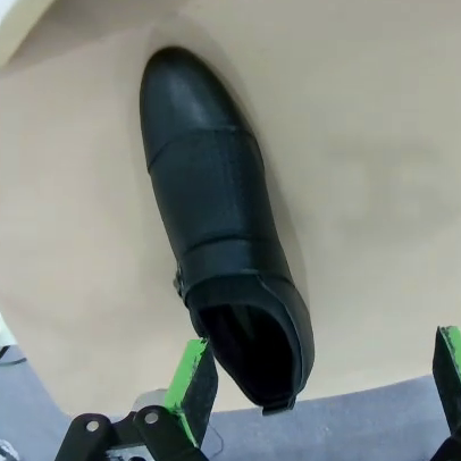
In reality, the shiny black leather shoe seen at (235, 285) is 7.1 centimeters wide.
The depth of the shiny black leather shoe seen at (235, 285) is 23.8 centimeters.
